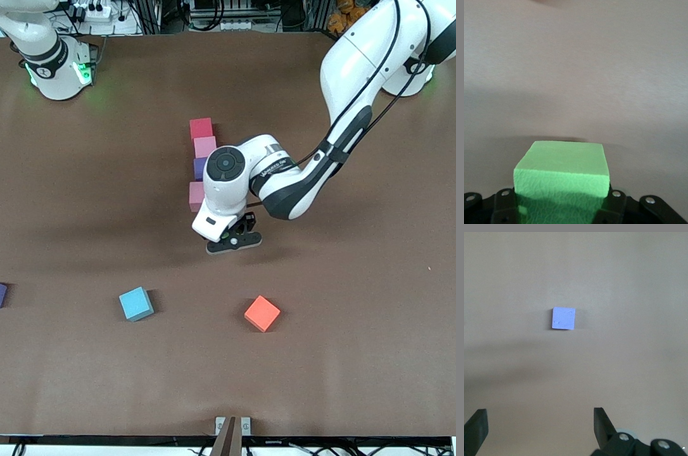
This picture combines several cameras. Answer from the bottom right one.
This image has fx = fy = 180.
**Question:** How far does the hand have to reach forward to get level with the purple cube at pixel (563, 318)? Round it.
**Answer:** 35 cm

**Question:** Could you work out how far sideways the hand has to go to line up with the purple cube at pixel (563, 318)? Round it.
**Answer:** Right by 4 cm

